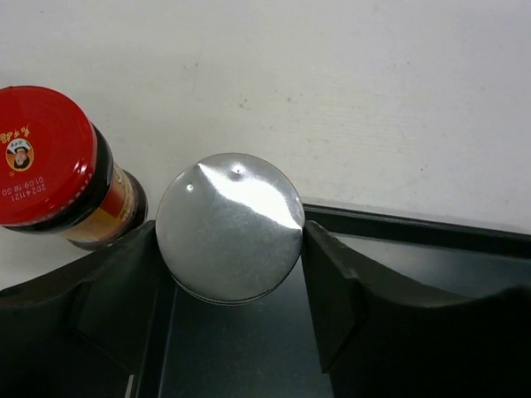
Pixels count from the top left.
Input: How far must the end effector move forward until its tips are level with the red-capped jar at (44, 174)? Answer in a sentence.
Output: Along where the gripper points, the separation between its tips and the red-capped jar at (44, 174) is 17 millimetres.
Input: For alignment with the red-capped jar at (44, 174), would you move the gripper left or right? Answer in a sentence.
Output: To line up with the red-capped jar at (44, 174), the gripper must shift left.
